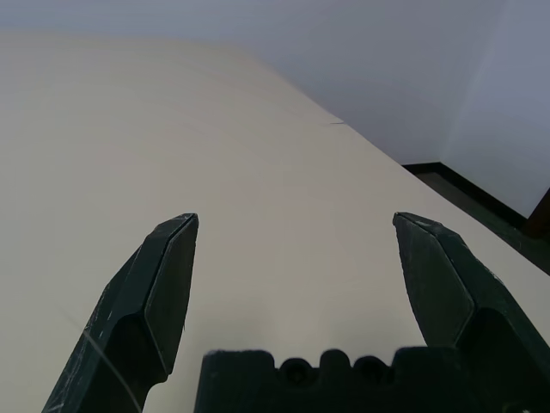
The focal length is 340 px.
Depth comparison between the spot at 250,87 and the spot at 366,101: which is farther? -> My answer is the spot at 366,101.
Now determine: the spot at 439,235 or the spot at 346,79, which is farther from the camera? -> The spot at 346,79.
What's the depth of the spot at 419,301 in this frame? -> 99 mm, roughly.
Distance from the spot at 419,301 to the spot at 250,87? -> Estimated: 542 mm.
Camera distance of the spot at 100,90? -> Roughly 483 mm.
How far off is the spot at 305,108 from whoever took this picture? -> 519 mm or so.
